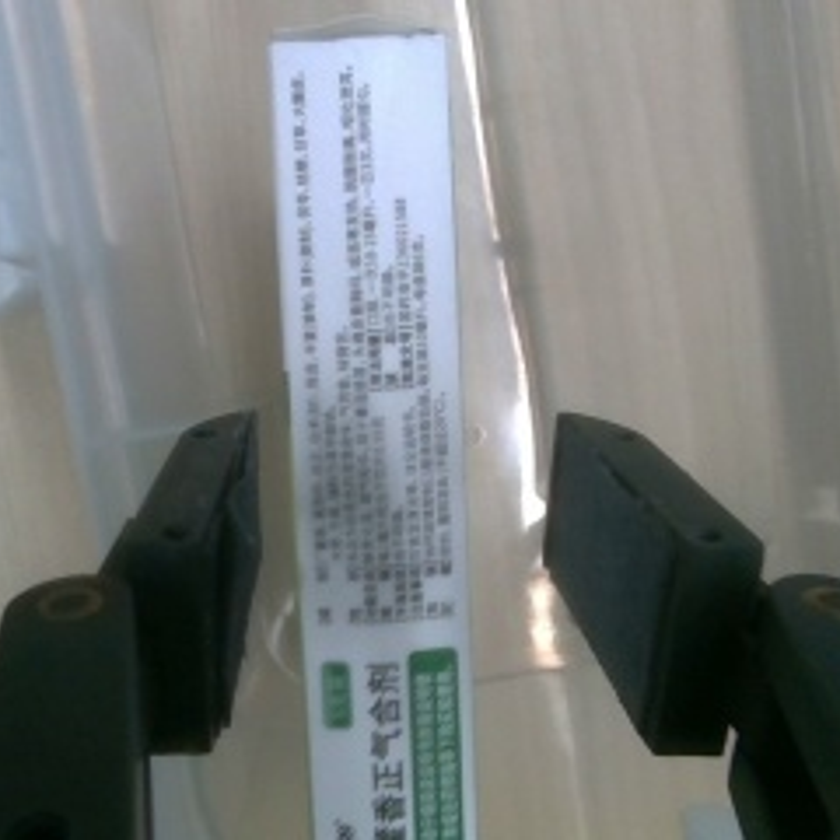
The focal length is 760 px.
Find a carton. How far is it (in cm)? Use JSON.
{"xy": [376, 264], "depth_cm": 11.5}
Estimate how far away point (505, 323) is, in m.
0.21
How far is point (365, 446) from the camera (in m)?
0.12
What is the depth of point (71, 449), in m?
0.22
